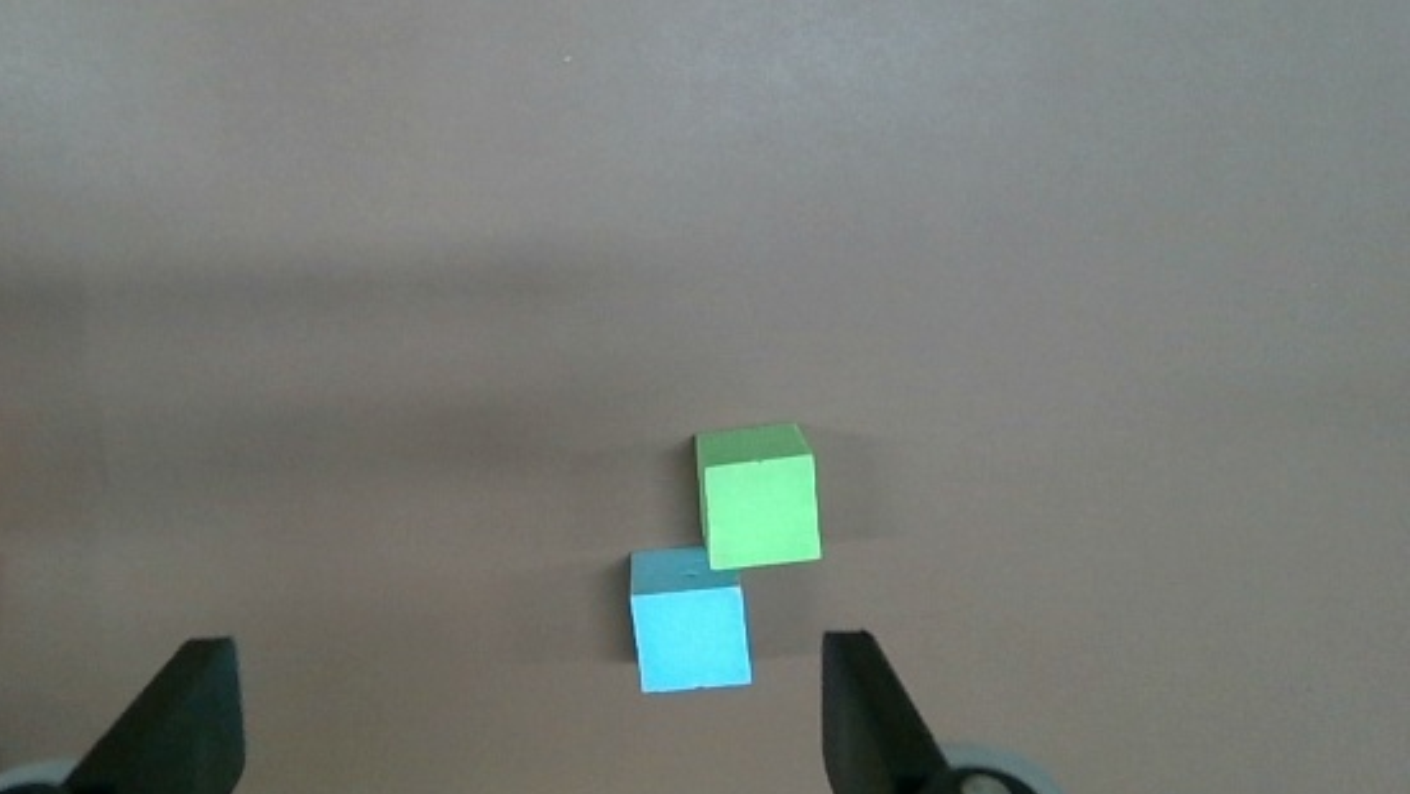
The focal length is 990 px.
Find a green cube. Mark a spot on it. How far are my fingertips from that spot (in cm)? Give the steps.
Where the fingertips would meet: at (533, 647), depth ≈ 16.4 cm
Green cube: at (759, 494), depth ≈ 52.8 cm
Ahead = object depth - fingertip depth = 52.8 - 16.4 = 36.4 cm
Right of the fingertips ≈ 9.7 cm
Down from the fingertips ≈ 5.1 cm
Straight-line distance = √(ahead² + right² + down²) = √(36.4² + 9.7² + 5.1²) = 38.0 cm
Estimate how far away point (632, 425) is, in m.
0.58
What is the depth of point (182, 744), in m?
0.13
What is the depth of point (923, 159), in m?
0.55
